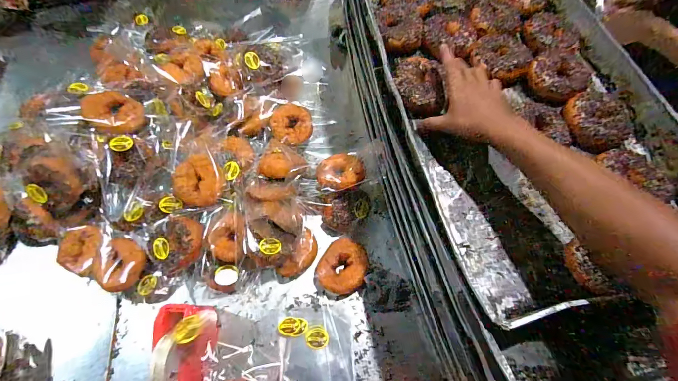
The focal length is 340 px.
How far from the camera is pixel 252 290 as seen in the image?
25.65 inches

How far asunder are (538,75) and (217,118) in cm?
63.4

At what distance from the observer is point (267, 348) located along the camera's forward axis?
610 millimetres

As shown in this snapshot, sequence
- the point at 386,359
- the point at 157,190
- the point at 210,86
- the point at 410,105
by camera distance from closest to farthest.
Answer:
the point at 410,105, the point at 386,359, the point at 157,190, the point at 210,86

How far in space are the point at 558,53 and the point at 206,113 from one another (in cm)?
70.0

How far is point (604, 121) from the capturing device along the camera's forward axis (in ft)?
1.71

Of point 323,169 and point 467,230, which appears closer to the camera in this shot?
point 467,230

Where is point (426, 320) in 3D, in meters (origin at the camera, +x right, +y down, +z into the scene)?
(0.160, 0.238, 0.620)

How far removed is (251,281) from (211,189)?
19.3cm

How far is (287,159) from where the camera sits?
0.65m

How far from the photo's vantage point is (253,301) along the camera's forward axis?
2.154 feet

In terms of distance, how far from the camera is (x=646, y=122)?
0.53 metres

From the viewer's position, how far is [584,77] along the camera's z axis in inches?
22.10

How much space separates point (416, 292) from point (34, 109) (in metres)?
0.84

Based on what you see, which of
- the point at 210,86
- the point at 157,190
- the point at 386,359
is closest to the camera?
the point at 386,359

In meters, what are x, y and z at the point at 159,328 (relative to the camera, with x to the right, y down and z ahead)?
(-0.281, 0.216, 0.531)

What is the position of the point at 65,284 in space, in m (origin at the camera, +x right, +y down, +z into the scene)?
(-0.572, 0.196, 0.709)

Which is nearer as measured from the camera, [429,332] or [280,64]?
[429,332]

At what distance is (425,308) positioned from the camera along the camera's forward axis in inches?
24.77

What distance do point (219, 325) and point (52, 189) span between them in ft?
1.40

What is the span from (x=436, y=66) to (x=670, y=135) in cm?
35.4

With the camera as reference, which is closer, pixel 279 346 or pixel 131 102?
pixel 279 346

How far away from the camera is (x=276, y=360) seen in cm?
60.2
